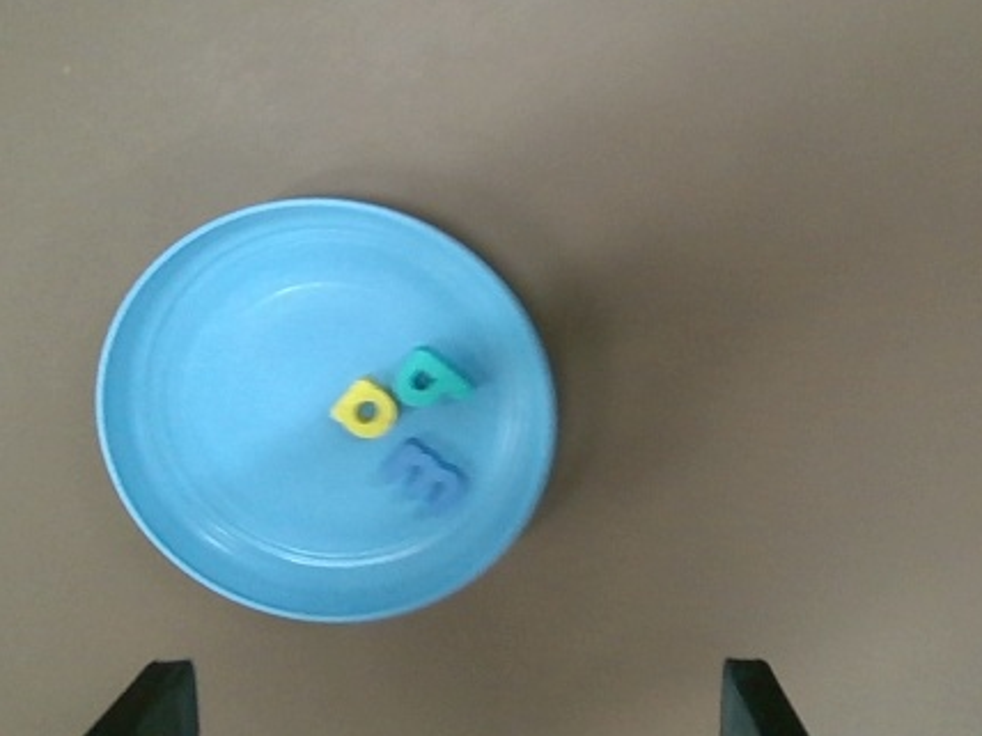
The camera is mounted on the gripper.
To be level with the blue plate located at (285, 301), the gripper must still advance 23.0 centimetres.
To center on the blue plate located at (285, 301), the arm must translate left.
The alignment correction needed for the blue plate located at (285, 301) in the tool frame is 9.2 centimetres to the left and 6.1 centimetres up.
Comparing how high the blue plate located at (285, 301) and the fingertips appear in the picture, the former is higher.
